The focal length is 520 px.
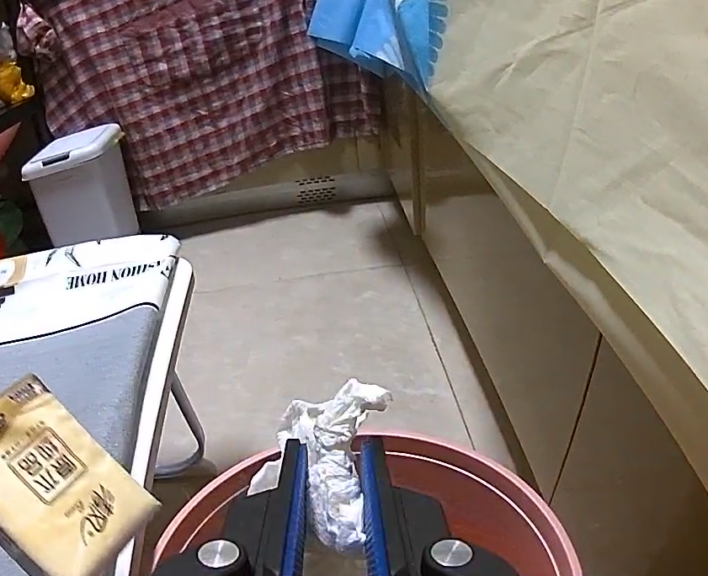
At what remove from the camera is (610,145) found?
0.202 m

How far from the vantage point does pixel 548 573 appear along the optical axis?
25.7 centimetres

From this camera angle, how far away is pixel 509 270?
520 millimetres

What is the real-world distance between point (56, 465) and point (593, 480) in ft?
1.224

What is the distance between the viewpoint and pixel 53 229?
3.268 feet

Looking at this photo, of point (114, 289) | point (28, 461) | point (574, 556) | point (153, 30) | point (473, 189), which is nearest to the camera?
point (28, 461)

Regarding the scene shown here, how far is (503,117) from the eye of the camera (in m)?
0.311

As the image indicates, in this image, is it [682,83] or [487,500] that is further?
[487,500]

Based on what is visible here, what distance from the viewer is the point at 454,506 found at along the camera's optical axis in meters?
0.333

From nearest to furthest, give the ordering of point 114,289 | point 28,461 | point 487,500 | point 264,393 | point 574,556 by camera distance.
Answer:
point 28,461 → point 574,556 → point 487,500 → point 114,289 → point 264,393

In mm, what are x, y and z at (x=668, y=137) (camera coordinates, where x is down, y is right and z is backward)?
(-59, 118, -163)

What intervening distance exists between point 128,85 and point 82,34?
17.8 centimetres

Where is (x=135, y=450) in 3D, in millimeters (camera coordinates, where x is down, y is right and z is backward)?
(101, -138, -295)

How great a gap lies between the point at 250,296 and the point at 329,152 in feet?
1.453

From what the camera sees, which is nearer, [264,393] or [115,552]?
[115,552]

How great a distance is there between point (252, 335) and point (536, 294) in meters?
0.592

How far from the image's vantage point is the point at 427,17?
0.433 meters

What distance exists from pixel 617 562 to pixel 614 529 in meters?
0.027

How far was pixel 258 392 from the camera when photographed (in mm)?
799

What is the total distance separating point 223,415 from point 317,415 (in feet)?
2.244

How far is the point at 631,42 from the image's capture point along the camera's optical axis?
7.09 inches

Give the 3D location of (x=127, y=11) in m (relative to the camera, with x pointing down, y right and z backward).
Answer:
(-0.642, -0.502, -0.977)

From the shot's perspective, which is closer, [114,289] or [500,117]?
[500,117]
